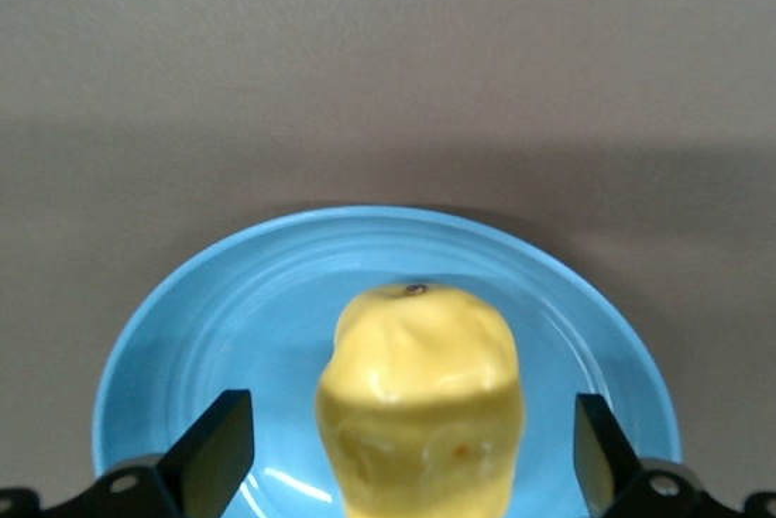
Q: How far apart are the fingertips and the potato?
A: Around 0.020 m
